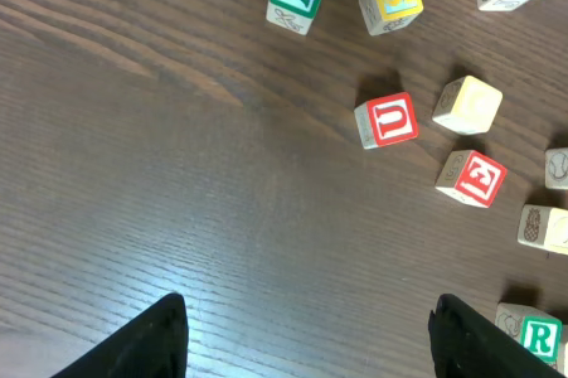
**Question:** If the hand keeps moving straight where it points, how far until the fingertips are level with the yellow-faced cube near (470, 101) in inches? Leave out the unit.
**Answer:** 7.7

**Question:** Does the end effector have to travel left to line up with the yellow-faced cube near (470, 101)?
**Answer:** No

